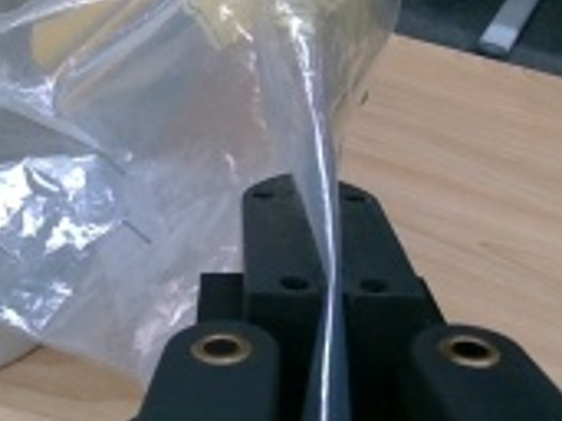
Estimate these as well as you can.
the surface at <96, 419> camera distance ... 323 mm
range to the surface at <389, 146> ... 453 mm
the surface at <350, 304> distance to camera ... 82 mm
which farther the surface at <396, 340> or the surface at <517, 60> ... the surface at <517, 60>
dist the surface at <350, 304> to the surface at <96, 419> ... 271 mm
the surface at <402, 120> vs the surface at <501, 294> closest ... the surface at <501, 294>
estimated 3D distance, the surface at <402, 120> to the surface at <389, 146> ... 29 mm
